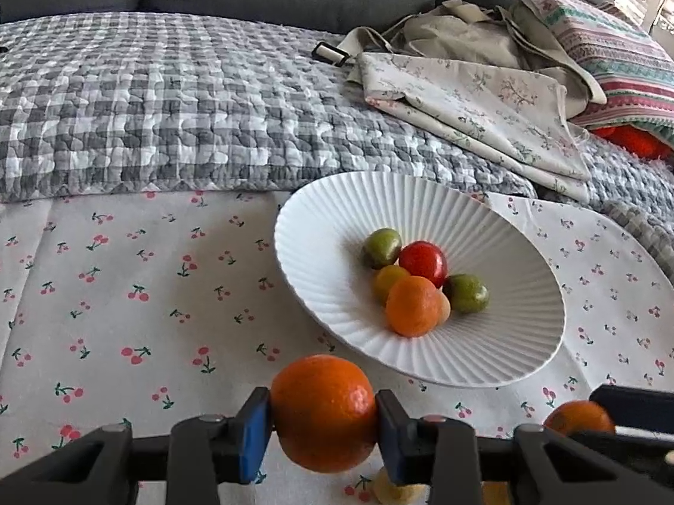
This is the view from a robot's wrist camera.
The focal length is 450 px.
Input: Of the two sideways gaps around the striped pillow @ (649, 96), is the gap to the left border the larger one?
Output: Yes
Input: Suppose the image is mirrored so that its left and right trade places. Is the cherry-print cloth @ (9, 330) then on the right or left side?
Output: Right
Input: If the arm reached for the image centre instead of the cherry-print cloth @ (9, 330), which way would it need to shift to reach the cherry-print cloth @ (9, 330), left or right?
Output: Left
